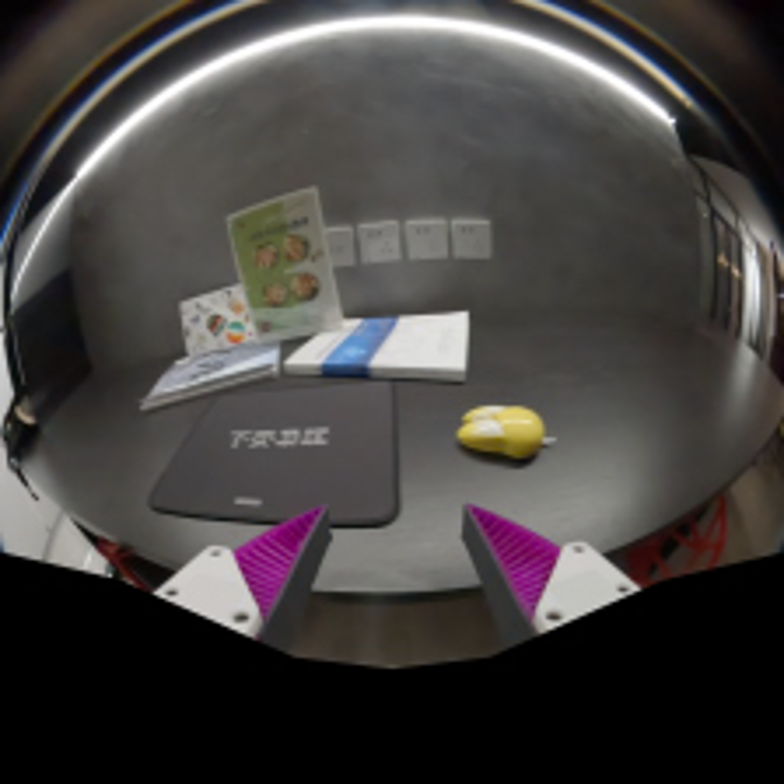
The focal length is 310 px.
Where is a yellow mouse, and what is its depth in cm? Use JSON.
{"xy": [502, 432], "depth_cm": 29.2}
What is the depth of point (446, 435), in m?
0.343
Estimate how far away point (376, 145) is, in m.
0.501
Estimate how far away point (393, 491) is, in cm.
27.0
